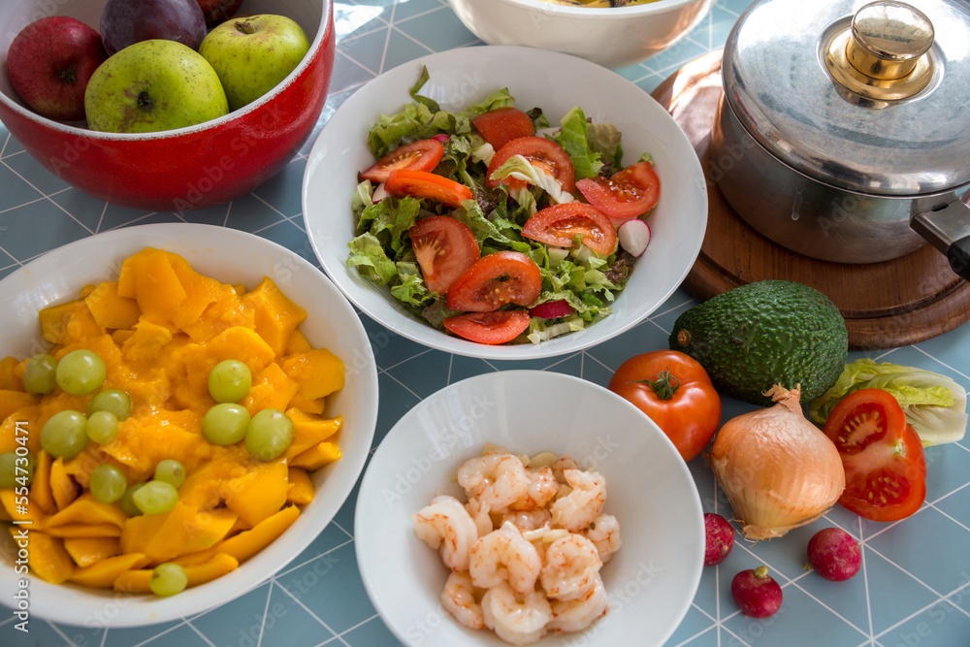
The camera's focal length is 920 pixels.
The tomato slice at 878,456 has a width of 5 centimeters.
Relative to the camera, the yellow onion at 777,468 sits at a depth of 52 centimeters.
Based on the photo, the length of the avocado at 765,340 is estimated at 11 centimeters.
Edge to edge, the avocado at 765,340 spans 8 centimeters.
